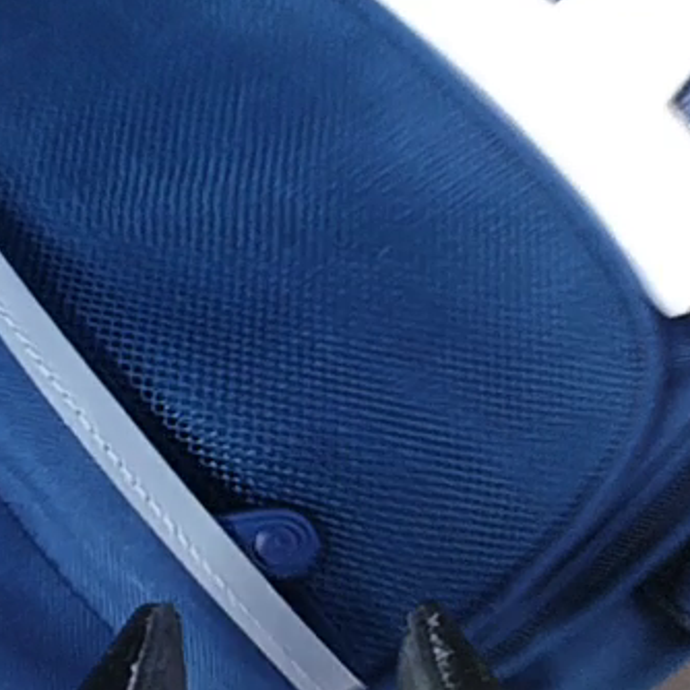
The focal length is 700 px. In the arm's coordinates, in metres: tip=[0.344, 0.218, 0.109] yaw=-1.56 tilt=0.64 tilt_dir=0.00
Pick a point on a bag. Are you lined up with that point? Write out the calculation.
Bag: pixel (292, 207)
Going straight down, the gripper lands at: (286, 614)
Offset right in the picture ≈ 0.003 m
Offset up in the picture ≈ 0.072 m
Picture right, in the arm's axes = (cos(yaw), sin(yaw)) = (cos(-1.56), sin(-1.56)) = (0.011, -1.000)
Picture up, in the arm's axes = (-sin(yaw), cos(yaw)) = (1.000, 0.011)
Move = offset right * picture right + offset up * picture up = 0.003 * (0.011, -1.000) + 0.072 * (1.000, 0.011) = (0.072, -0.002) m
New position = tip + move = (0.344, 0.218) + (0.072, -0.002) = (0.416, 0.216) m
Length of the move = sqrt(0.072^2 + (-0.002)^2) = 0.072 m
Lined up (within 0.02 m)? 0.072 >= 0.02, so no
